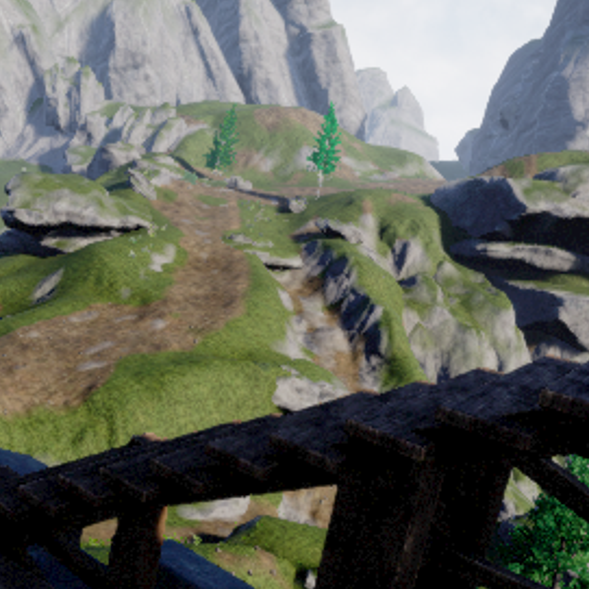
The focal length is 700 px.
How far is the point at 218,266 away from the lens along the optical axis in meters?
60.0

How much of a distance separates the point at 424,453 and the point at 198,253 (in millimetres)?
59943

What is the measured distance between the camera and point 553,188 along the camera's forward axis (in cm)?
7505

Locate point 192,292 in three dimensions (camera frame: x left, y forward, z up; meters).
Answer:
(8.17, 53.65, 0.06)

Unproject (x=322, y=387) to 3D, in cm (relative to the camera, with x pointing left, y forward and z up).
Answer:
(-154, 4369, -594)

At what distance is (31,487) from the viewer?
4039 mm

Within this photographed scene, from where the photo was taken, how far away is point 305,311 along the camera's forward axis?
5938cm

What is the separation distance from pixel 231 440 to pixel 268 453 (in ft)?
0.66

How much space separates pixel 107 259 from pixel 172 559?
4915cm

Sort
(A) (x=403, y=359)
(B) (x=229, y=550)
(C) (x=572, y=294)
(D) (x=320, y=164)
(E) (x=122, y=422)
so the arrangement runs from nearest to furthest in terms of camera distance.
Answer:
(B) (x=229, y=550), (E) (x=122, y=422), (A) (x=403, y=359), (C) (x=572, y=294), (D) (x=320, y=164)

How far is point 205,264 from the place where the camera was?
60.3 m

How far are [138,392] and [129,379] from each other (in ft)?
3.81

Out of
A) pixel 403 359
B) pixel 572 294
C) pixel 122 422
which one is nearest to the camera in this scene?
pixel 122 422

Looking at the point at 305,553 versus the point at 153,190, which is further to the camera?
the point at 153,190

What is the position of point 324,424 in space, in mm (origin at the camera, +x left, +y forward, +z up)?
(-130, 3350, -634)

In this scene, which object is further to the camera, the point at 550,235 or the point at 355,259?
the point at 550,235

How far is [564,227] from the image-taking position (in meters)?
74.4

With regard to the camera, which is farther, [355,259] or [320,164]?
[320,164]

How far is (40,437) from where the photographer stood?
1395 inches

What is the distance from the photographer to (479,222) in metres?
76.8

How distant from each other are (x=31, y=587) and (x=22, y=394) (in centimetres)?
3647

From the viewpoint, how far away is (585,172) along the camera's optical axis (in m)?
76.0

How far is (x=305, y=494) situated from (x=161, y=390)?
1100cm
